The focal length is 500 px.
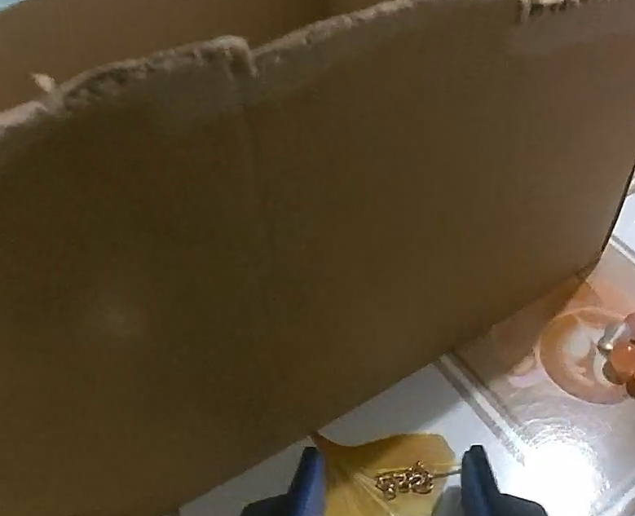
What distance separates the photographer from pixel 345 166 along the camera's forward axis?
0.277ft

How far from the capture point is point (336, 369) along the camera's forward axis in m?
0.12

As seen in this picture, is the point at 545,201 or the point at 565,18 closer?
the point at 565,18

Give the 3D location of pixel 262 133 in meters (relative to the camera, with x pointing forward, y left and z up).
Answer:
(0.072, 0.008, 0.018)

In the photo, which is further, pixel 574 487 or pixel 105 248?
pixel 574 487

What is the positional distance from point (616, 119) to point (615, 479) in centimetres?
10.4

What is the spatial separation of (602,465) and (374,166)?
10.5cm

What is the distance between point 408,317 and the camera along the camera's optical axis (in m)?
0.12

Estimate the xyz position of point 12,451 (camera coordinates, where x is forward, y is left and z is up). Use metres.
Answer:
(0.076, 0.059, -0.032)

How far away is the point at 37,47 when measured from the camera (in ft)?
0.71

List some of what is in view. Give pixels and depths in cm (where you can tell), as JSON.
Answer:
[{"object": "small gold chain", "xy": [403, 482]}, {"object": "torn-edged cardboard box", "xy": [197, 244], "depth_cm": 7.8}]

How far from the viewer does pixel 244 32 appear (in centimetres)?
27.1

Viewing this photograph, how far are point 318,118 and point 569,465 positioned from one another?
0.11m

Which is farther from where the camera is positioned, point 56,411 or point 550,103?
point 550,103

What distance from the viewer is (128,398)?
87mm

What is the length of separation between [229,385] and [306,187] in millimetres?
46

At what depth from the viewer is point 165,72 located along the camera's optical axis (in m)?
0.06

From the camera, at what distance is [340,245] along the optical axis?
0.312 feet
